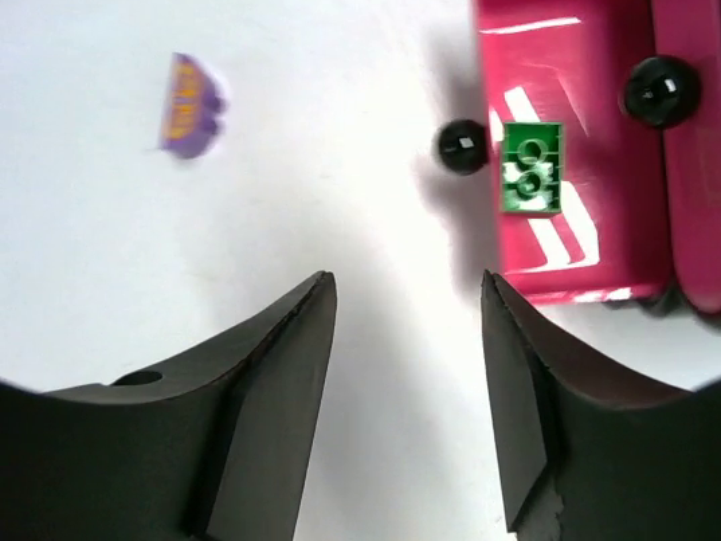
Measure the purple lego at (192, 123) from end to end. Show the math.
Physical size ≈ 6.0 cm
Edge pixels: (187, 157), (201, 65)
Size in pixels = √((201 - 187)² + (157 - 65)²) = 93 px
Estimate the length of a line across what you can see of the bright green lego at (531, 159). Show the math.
Physical size ≈ 4.7 cm
Edge pixels: (530, 212), (533, 124)
Size in pixels = √((533 - 530)² + (212 - 124)²) = 88 px
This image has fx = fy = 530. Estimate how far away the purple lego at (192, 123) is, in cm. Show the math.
Distance from the camera = focal length · physical size / size in pixels = 530 · 6.0 / 93 = 34.2 cm
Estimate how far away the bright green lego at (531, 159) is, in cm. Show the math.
Distance from the camera = focal length · physical size / size in pixels = 530 · 4.7 / 88 = 28.3 cm
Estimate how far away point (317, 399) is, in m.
0.13
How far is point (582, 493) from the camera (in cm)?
6.2
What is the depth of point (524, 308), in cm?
11.6
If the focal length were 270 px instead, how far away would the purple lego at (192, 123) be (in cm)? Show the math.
Distance from the camera = focal length · physical size / size in pixels = 270 · 6.0 / 93 = 17.4 cm
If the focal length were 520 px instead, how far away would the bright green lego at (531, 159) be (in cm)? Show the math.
Distance from the camera = focal length · physical size / size in pixels = 520 · 4.7 / 88 = 27.8 cm
